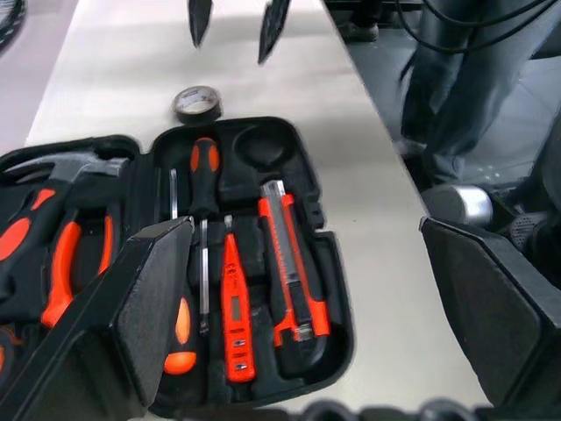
the orange-and-black-handled screwdriver @ (234, 294)_width (centimetres)	1.9
the orange-and-black-handled screwdriver @ (234, 294) max extent (centimetres)	12.3
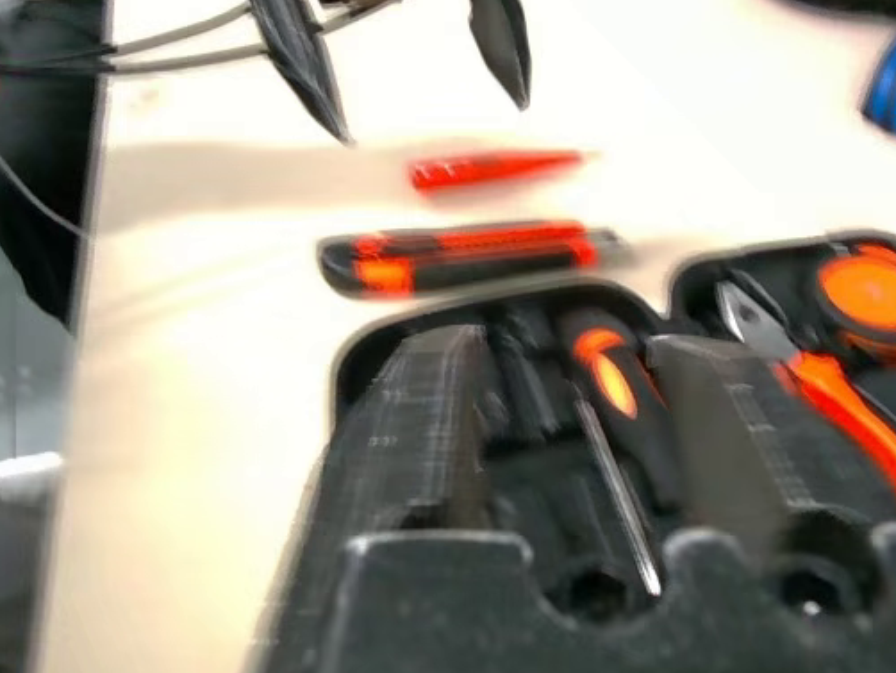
the screwdriver @ (384, 263) max extent (centimetres)	13.8
